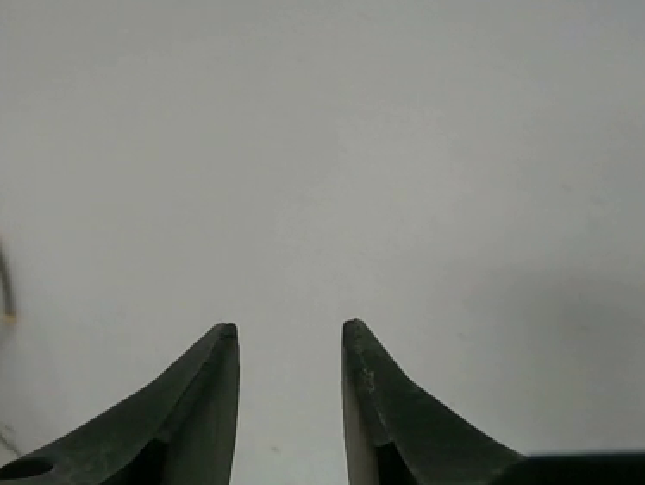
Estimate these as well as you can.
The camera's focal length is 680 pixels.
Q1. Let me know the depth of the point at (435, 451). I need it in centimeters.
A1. roughly 7.9 cm

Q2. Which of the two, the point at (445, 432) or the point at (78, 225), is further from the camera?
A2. the point at (78, 225)

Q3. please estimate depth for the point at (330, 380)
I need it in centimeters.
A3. roughly 39.7 cm

